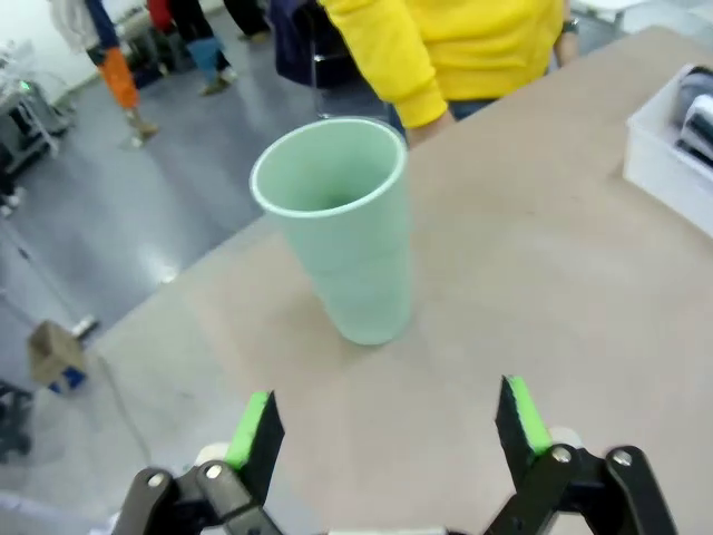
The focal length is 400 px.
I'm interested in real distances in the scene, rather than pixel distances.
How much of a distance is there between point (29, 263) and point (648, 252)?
306.6cm

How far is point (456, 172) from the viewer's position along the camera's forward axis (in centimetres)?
43.3

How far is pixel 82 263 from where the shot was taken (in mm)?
1931

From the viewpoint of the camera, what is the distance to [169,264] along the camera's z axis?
175.3 centimetres

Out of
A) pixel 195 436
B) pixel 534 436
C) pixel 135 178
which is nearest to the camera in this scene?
pixel 534 436

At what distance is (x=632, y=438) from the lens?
0.233 metres

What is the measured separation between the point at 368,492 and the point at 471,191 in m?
0.309

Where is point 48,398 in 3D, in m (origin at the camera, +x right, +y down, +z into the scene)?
(-1.512, 0.609, 1.494)

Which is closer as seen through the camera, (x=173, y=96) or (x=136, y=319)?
(x=136, y=319)

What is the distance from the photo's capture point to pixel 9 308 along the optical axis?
189.7cm

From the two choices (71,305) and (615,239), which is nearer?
(615,239)

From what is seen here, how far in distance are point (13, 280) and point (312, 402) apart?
2.895m

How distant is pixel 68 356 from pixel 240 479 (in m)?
1.853

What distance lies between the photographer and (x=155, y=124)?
270.5 centimetres

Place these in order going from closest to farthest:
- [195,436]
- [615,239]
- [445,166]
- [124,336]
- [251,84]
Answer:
[615,239] → [445,166] → [195,436] → [124,336] → [251,84]

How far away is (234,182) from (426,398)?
192.8 centimetres

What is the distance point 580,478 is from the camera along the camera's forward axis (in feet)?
0.274

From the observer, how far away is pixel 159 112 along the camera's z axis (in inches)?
111.83

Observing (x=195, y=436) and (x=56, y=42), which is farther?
(x=56, y=42)

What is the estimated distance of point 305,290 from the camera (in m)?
0.375

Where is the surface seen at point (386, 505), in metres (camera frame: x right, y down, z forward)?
(0.020, 0.161, 0.249)

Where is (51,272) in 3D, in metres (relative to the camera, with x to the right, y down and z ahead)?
(-1.866, -0.009, 1.967)

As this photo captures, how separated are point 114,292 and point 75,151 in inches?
86.32
